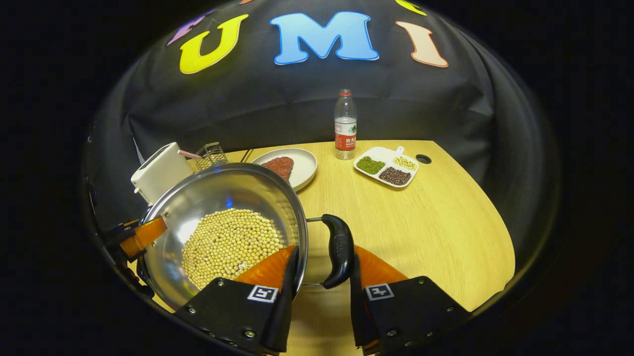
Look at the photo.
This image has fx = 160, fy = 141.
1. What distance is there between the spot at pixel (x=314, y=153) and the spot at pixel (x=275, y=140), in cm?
approximately 16.5 cm
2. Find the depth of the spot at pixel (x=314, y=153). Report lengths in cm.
approximately 50.0 cm
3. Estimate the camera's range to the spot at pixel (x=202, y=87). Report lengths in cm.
approximately 37.1 cm
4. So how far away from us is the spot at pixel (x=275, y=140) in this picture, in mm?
approximately 548 mm
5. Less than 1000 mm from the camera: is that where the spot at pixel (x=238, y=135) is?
yes
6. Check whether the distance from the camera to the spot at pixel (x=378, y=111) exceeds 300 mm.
yes
